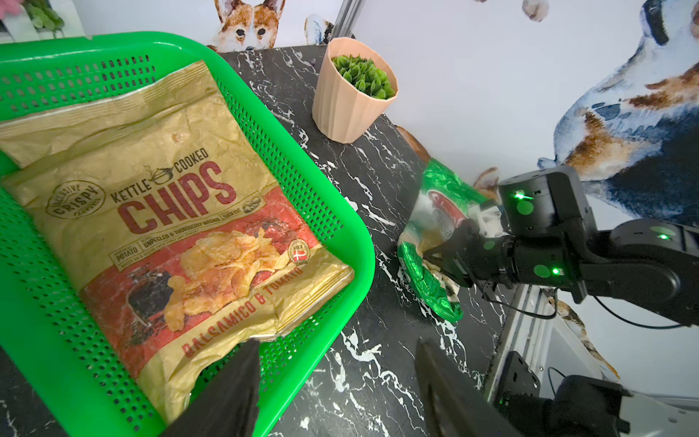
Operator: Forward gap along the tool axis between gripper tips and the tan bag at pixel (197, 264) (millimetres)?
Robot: approximately 124mm
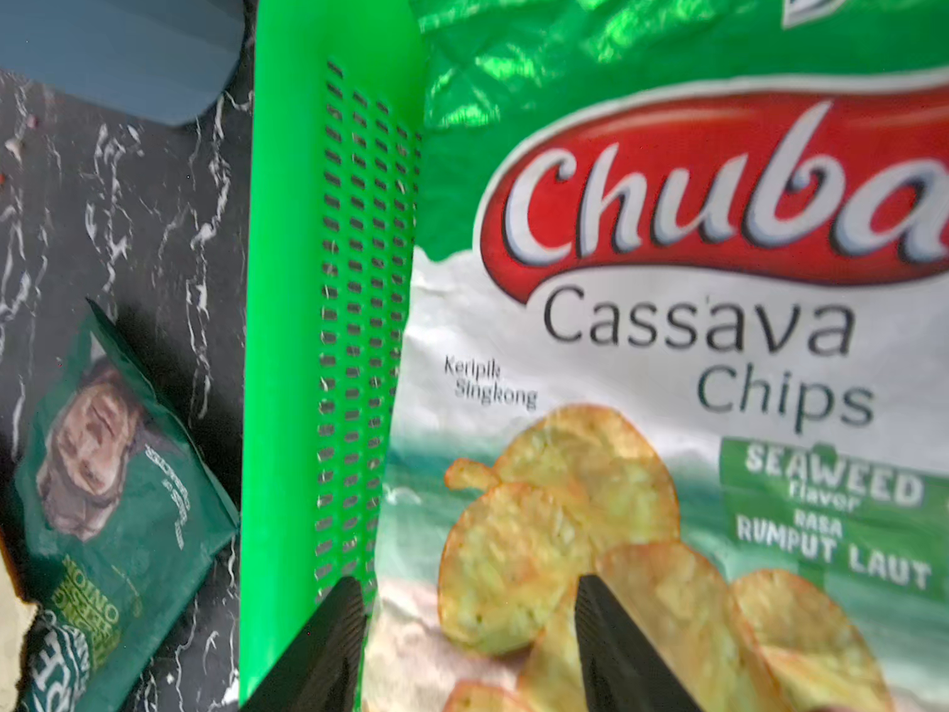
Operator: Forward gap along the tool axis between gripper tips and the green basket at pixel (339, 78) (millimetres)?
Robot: approximately 117mm
